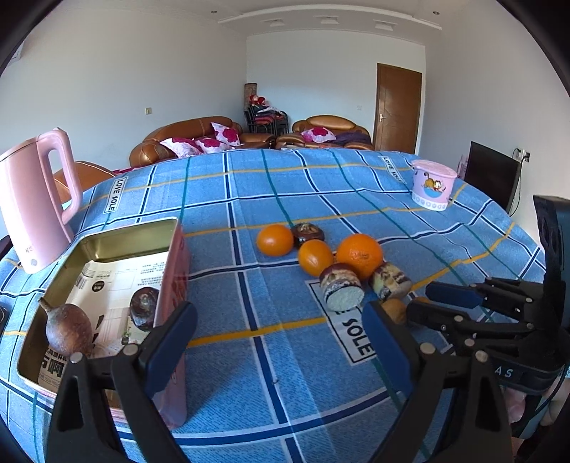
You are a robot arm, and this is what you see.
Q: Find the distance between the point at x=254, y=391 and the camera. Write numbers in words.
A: twelve centimetres
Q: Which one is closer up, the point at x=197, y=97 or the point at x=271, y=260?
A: the point at x=271, y=260
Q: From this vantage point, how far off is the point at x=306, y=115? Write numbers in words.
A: three hundred sixty-six centimetres
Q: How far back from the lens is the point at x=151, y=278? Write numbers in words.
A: twenty centimetres
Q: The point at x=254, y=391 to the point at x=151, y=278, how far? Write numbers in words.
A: sixteen centimetres
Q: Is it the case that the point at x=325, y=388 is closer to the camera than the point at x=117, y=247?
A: yes
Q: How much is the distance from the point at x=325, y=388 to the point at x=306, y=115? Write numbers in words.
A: four hundred forty centimetres
